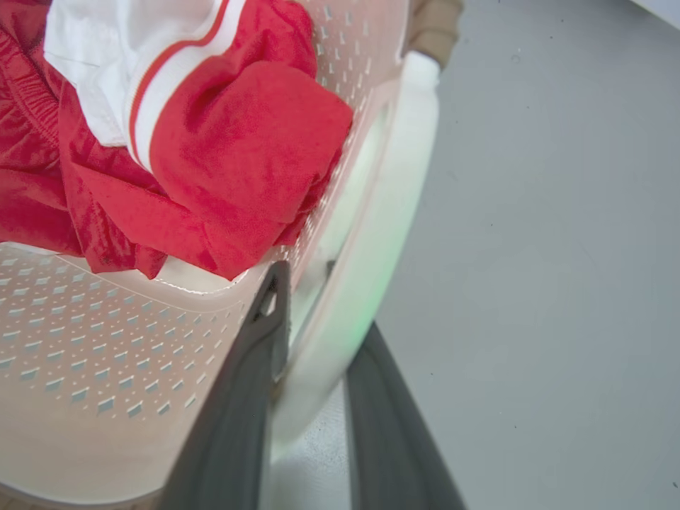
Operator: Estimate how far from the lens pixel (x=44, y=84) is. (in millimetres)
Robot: Roughly 174 millimetres from the viewpoint.
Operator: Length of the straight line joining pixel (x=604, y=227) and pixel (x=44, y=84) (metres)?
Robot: Roughly 0.411 metres in a straight line.
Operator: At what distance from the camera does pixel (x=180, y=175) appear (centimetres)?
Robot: Somewhere near 14.6 centimetres.
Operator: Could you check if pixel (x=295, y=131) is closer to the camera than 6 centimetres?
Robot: No
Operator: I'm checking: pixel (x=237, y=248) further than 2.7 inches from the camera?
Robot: Yes
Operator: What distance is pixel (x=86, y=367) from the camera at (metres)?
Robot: Its depth is about 0.168 metres.
